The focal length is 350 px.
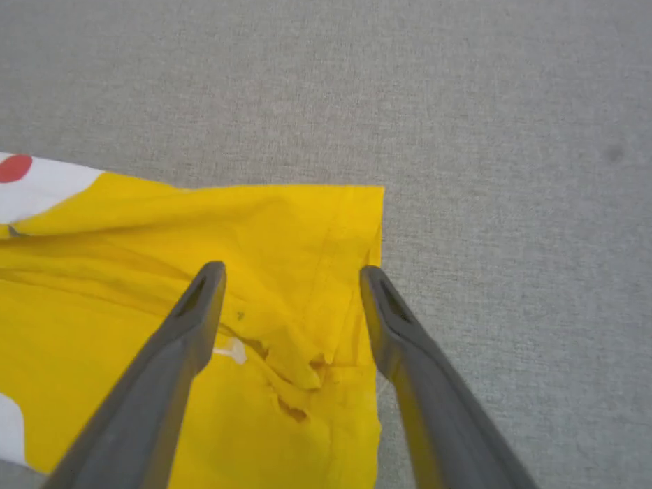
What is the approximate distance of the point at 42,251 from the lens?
153mm

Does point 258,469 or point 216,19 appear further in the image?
point 216,19

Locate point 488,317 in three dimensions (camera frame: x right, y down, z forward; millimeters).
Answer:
(68, 31, 155)

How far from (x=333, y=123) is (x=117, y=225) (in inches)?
4.80

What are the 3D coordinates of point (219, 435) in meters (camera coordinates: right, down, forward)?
(-0.043, 0.077, 0.134)

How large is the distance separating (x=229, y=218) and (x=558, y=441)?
159 mm

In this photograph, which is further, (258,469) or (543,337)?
(543,337)

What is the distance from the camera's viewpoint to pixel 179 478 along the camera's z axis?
0.425 feet

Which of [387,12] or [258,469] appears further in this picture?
[387,12]

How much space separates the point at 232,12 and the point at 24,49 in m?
0.15

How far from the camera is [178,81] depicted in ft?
0.65

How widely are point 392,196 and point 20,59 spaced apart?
0.879 feet

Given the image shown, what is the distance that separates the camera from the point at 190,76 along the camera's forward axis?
199 millimetres

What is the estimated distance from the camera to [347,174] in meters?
0.18

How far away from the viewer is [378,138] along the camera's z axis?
0.18 meters

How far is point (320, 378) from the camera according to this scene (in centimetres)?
13.9

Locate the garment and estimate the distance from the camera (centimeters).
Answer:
[111, 285], 15.2 centimeters

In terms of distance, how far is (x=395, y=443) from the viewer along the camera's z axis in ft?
0.47
